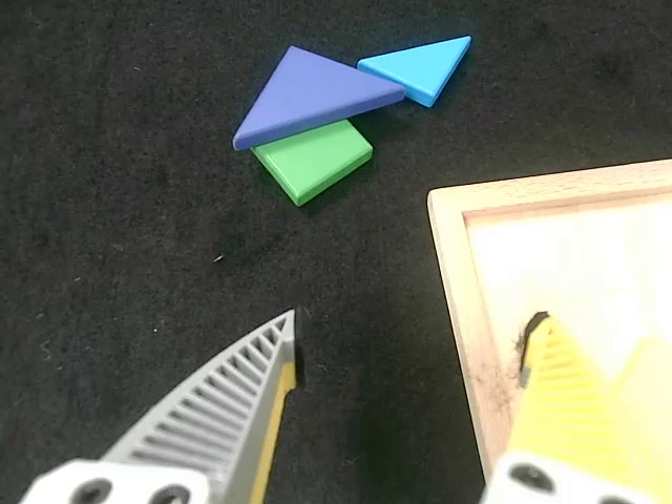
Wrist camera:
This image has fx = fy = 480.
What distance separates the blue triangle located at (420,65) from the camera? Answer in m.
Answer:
about 0.19 metres
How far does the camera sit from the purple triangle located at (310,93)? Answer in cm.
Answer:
about 17 centimetres
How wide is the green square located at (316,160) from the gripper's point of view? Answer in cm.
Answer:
about 2 centimetres
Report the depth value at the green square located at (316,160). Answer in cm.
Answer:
about 17 centimetres
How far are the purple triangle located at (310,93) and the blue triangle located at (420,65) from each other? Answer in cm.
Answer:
about 5 centimetres
